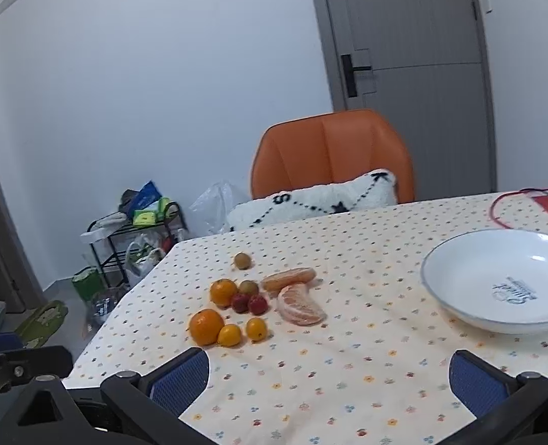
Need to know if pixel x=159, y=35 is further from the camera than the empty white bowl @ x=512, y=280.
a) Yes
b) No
a) Yes
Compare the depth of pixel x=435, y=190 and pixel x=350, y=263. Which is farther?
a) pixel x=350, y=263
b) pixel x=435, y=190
b) pixel x=435, y=190
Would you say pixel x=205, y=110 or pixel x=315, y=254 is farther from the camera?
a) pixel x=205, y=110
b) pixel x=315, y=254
a) pixel x=205, y=110
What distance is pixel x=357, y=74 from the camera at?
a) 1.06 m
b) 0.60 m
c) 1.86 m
c) 1.86 m
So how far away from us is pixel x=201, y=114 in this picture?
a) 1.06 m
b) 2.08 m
b) 2.08 m
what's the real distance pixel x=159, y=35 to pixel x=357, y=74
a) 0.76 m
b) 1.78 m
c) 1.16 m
c) 1.16 m
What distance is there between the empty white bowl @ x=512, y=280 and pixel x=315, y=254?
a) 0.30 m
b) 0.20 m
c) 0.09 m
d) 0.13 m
a) 0.30 m
